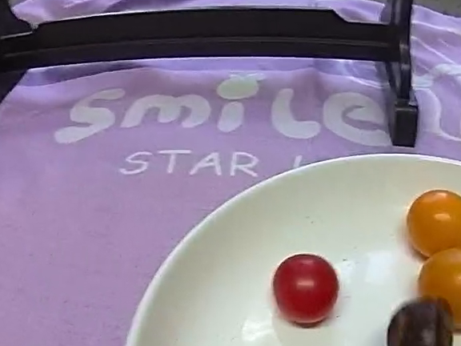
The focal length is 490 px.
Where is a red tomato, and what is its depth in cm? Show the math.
Position in the image: (305, 283)
Opposite edges: (305, 254), (305, 324)
Size in pixels = 324 - 254 = 70 px
Actual size ~ 3.1 cm
Depth = focal length * actual size / size in pixels = 490 * 3.1 / 70 = 21.7 cm
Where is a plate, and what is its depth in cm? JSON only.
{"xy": [207, 323], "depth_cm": 21.4}
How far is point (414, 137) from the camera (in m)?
0.329
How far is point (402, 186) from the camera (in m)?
0.264
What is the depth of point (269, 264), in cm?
23.9
